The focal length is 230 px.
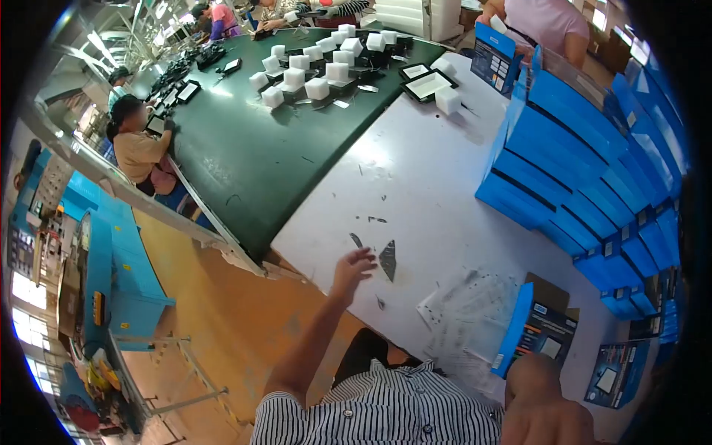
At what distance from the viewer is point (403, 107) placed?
702mm

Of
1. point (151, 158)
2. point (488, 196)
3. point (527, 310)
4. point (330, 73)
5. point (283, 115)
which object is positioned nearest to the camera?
point (527, 310)

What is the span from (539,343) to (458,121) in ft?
2.259

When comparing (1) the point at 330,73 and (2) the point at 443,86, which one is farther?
(1) the point at 330,73

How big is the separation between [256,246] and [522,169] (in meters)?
0.716

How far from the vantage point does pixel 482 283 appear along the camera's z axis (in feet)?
1.519

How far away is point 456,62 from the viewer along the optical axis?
2.415ft

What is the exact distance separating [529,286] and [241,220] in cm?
83.9

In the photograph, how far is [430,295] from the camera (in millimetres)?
491

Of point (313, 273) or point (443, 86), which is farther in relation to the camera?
point (443, 86)

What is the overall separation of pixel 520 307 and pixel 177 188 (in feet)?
5.966

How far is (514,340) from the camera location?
1.195 feet

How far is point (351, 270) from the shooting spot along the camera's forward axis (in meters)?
0.410

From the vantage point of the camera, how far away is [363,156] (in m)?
0.657

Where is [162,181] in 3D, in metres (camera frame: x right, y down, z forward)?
(-1.238, -0.301, 1.107)

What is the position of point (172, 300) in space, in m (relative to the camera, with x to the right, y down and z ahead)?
(-1.558, 0.650, 1.476)

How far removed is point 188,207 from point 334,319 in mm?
1570

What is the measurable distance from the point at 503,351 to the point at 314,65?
1201 millimetres

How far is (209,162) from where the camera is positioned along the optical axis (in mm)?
815

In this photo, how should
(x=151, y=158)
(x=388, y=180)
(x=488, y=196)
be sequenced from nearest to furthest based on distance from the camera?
(x=488, y=196) → (x=388, y=180) → (x=151, y=158)

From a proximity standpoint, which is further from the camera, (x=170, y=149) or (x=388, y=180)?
(x=170, y=149)

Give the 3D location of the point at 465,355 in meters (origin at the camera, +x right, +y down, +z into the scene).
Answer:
(0.270, 0.298, 0.418)

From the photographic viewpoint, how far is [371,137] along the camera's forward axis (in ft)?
2.212
